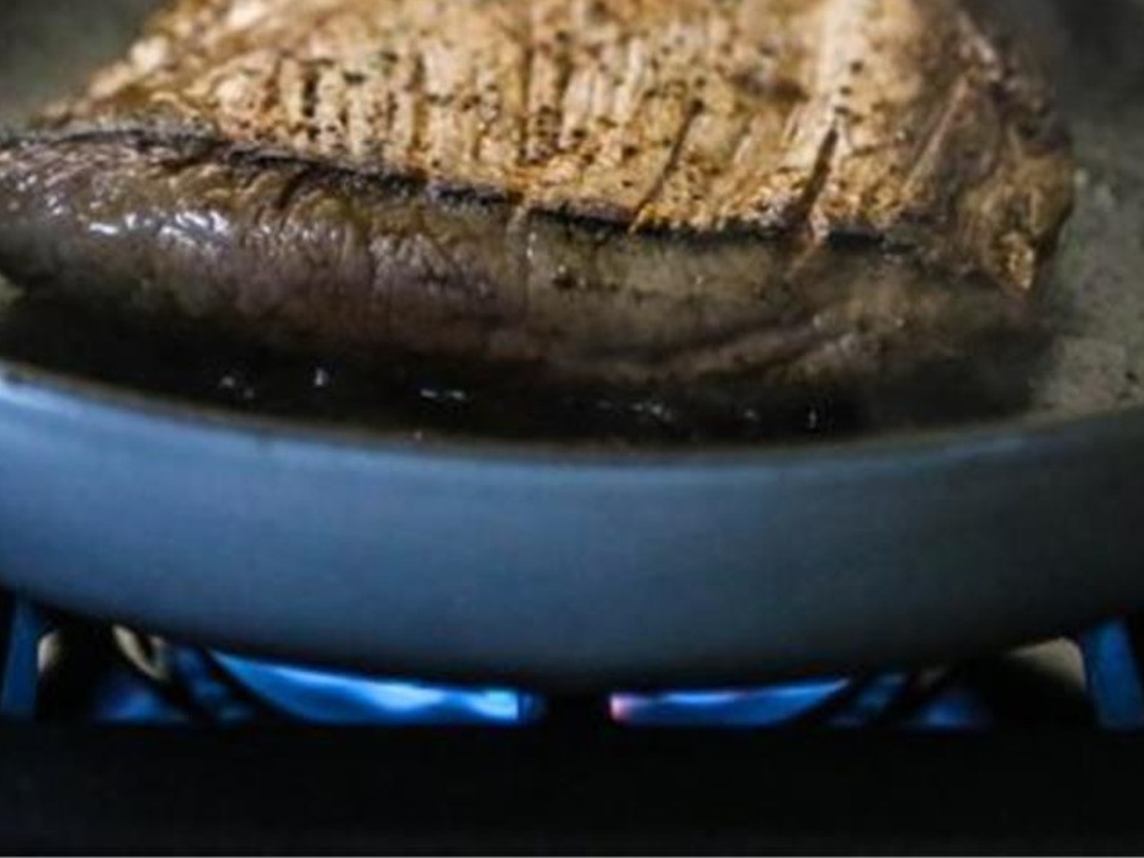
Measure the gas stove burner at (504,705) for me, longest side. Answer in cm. about 15.7 cm
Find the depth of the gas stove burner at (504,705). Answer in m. about 0.583 m
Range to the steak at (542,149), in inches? about 24.1 in
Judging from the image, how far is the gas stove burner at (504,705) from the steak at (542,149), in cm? about 9.4 cm
